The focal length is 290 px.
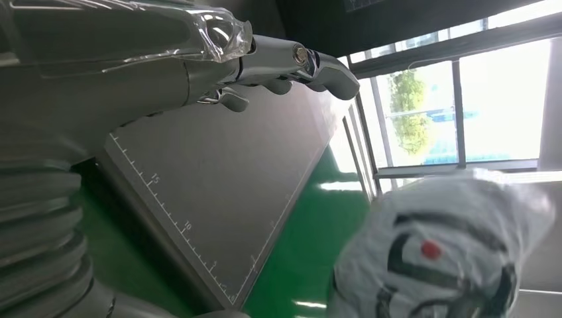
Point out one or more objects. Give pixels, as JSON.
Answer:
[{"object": "package", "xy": [444, 252]}]

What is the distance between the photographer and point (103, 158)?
194 millimetres
